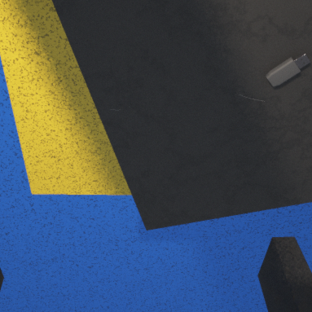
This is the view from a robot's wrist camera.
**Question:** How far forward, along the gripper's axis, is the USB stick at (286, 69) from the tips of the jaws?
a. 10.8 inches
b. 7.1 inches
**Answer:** a.

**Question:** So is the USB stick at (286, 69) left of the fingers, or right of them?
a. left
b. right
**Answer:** b.

